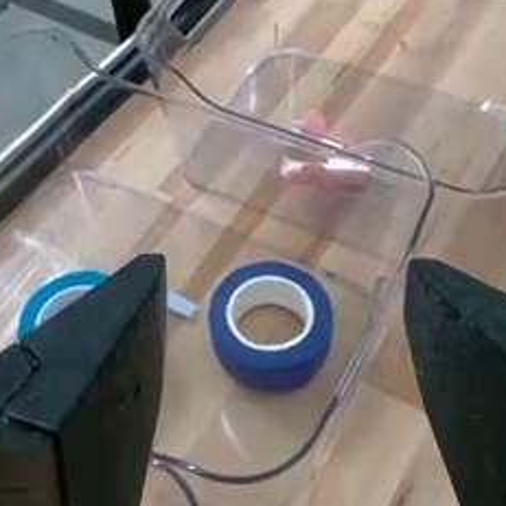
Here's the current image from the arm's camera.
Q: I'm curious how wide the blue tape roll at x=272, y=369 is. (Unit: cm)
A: That'd be about 6.0 cm.
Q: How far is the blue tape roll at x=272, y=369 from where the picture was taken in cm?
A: About 33.9 cm from the camera.
